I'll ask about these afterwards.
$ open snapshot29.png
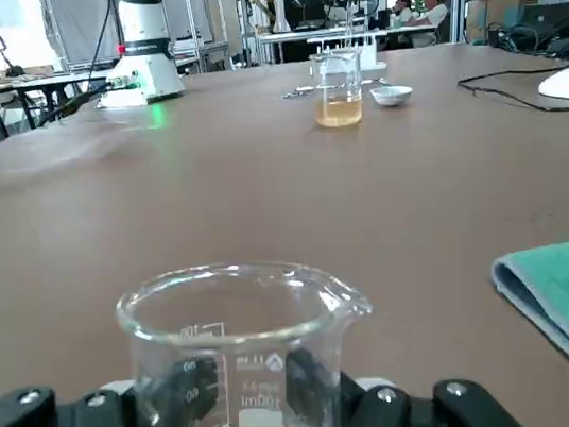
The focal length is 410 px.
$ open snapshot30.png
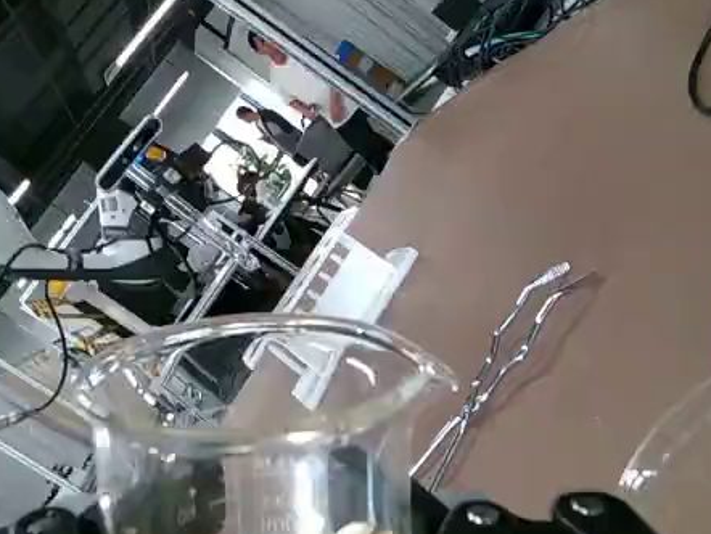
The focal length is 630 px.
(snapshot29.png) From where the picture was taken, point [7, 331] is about 24.3 centimeters away.
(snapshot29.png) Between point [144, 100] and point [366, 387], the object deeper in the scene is point [144, 100].
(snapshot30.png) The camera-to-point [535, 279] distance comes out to 45.5 centimeters.
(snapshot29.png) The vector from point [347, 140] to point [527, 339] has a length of 37.7 centimeters.
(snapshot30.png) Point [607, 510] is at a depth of 11.3 centimeters.
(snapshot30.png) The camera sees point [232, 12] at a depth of 122.1 centimeters.
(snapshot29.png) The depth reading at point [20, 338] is 23.7 centimeters.
